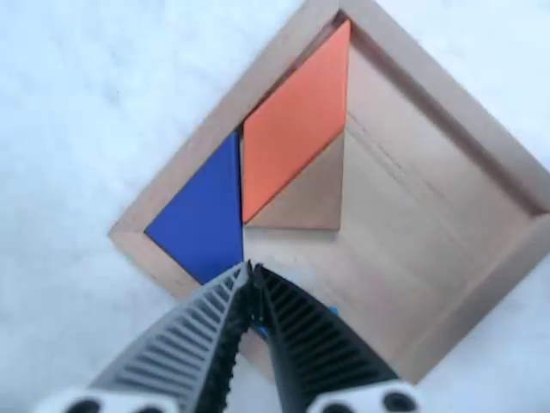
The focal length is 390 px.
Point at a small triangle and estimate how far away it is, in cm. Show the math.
Position in the image: (308, 204)
Opposite edges: (294, 179), (338, 225)
Size in pixels = √((338 - 294)² + (225 - 179)²) = 64 px
Physical size ≈ 2.4 cm
Distance from the camera = focal length · physical size / size in pixels = 390 · 2.4 / 64 = 14.6 cm
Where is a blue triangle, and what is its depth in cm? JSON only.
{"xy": [198, 228], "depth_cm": 14.1}
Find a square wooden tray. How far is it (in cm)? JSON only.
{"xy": [445, 198], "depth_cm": 14.0}
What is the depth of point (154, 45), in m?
0.14
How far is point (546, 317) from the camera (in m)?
0.15
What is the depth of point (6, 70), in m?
0.14
